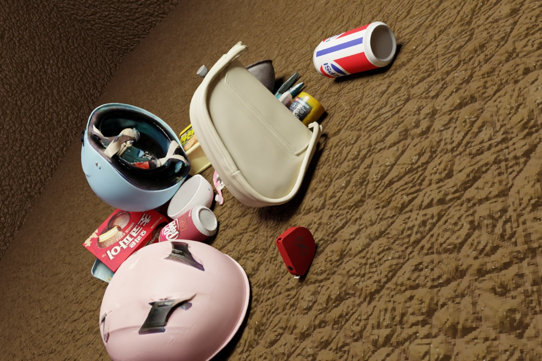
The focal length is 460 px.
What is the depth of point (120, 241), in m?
1.005
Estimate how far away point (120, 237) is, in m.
0.983
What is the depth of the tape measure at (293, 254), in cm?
61.1
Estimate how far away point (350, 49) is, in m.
0.742
